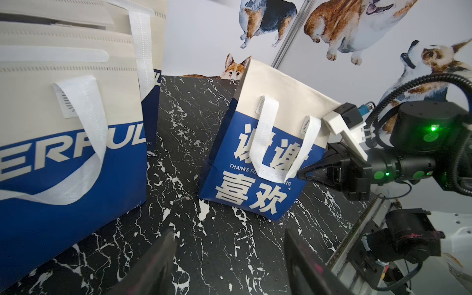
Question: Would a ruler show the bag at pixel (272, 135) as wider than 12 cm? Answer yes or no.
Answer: yes

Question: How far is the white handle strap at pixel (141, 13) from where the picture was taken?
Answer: about 20.9 cm

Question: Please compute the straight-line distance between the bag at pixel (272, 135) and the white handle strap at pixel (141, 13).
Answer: about 23.9 cm

